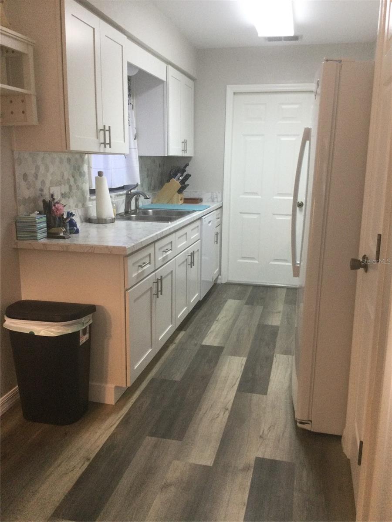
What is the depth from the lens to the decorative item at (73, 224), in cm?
289.9
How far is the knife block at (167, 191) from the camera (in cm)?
479.3
